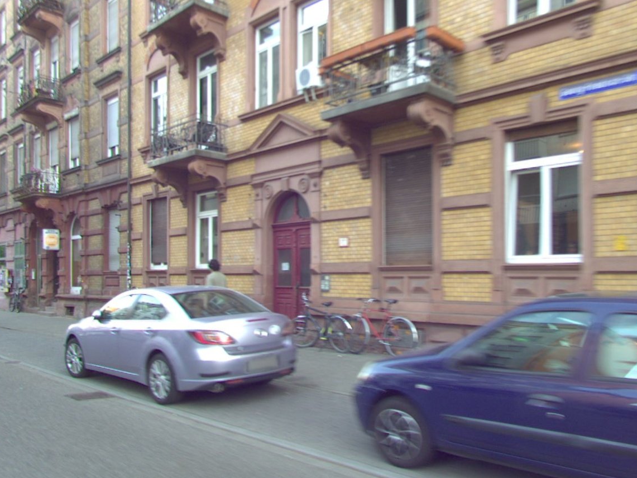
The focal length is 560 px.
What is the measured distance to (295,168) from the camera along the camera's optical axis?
1237cm

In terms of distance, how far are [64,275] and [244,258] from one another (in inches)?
430

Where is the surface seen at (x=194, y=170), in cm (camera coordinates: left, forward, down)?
(301, 1350, -160)

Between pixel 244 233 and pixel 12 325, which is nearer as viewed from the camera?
pixel 244 233

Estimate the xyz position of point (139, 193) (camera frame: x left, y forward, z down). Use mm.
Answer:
(5541, 17291, -1368)

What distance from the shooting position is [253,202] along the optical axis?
13.4 metres

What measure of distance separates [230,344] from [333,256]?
16.7 ft

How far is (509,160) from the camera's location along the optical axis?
9.10 meters

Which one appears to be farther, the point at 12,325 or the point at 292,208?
the point at 12,325

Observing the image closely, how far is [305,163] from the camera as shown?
39.9ft

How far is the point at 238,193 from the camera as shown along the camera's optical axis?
1379cm

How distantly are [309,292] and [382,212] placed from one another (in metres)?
4.23

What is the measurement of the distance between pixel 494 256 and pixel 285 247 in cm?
537

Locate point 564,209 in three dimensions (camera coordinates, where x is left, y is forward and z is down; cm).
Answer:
(-607, 1385, -69)

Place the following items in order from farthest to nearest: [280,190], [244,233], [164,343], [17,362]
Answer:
1. [244,233]
2. [280,190]
3. [17,362]
4. [164,343]

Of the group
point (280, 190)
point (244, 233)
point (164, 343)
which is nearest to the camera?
point (164, 343)

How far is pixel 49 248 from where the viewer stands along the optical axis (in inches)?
824

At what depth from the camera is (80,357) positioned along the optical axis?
28.3 ft

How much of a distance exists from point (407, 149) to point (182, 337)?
18.4 feet

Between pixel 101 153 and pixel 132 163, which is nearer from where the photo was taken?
pixel 132 163

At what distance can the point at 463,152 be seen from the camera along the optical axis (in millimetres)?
9496

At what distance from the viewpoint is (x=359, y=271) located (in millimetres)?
10858

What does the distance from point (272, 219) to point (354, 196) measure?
8.90ft
